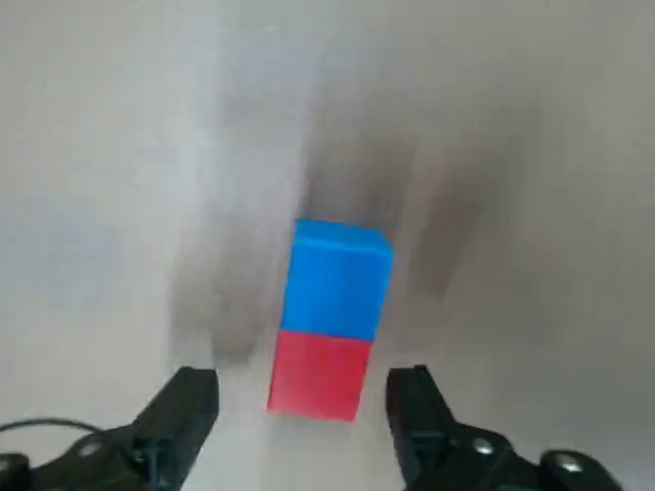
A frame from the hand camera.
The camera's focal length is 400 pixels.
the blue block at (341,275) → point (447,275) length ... 6.2 cm
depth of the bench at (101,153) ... 15.8 cm
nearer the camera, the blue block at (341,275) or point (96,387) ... the blue block at (341,275)
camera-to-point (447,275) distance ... 17.6 cm
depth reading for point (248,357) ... 18.4 cm
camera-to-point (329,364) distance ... 14.5 cm
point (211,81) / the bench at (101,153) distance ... 5.3 cm
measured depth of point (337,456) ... 20.0 cm
